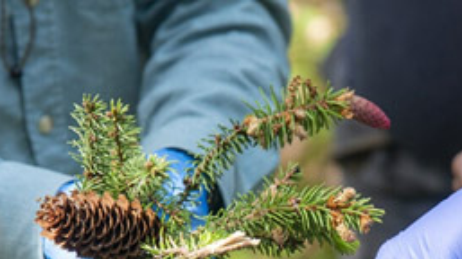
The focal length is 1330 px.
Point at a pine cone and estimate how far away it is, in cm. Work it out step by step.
Pixel: (97, 225)
Endpoints: (36, 214), (157, 234)
Size in pixels = √((157 - 36)² + (234 - 214)²) = 123 px
Physical size ≈ 7.6 cm
Depth = focal length · physical size / size in pixels = 1330 · 7.6 / 123 = 82.2 cm
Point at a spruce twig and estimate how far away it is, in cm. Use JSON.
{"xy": [162, 232], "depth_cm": 86.4}
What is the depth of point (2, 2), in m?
1.063
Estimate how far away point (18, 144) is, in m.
1.104
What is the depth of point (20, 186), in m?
0.999
